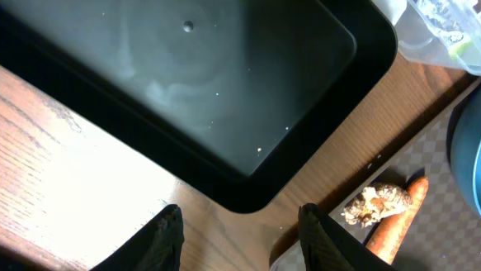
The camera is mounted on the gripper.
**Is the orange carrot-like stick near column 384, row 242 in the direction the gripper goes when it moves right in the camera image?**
yes

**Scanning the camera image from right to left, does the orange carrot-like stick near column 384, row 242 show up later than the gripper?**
no

